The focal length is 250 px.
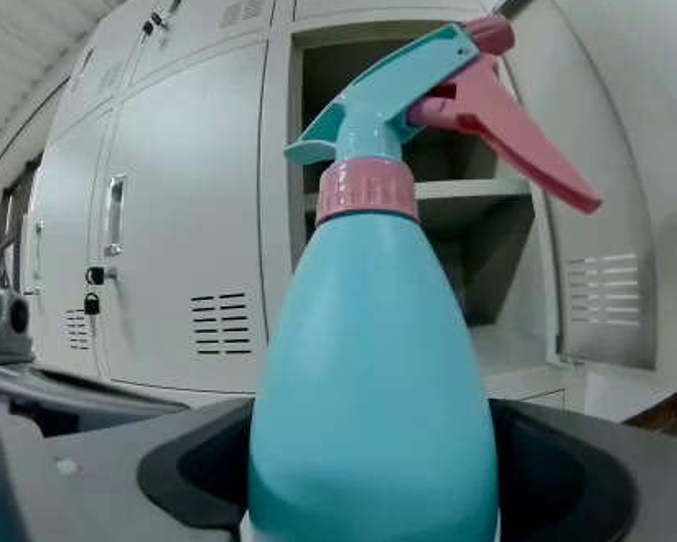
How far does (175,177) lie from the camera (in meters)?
0.26

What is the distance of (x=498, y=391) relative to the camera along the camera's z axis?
18.9cm

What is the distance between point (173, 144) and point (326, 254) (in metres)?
0.31

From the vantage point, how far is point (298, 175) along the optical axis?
0.26 metres

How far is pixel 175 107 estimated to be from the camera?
0.27 m

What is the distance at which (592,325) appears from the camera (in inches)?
5.92

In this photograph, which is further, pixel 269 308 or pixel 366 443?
pixel 269 308

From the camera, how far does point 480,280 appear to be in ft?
1.53

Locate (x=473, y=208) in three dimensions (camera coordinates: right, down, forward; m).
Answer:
(0.196, -0.094, 0.326)

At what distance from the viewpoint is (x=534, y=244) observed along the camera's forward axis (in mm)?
267

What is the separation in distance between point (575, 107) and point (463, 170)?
35.6cm

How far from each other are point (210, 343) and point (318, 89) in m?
0.41

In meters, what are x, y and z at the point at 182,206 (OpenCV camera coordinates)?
(-0.175, -0.070, 0.256)

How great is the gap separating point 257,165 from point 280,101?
0.08 metres

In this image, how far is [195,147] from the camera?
25.7 cm

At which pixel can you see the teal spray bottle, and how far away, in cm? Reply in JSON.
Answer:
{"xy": [374, 427], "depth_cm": 5.1}

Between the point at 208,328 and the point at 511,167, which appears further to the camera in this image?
the point at 511,167

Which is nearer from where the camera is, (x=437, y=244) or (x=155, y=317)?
(x=155, y=317)
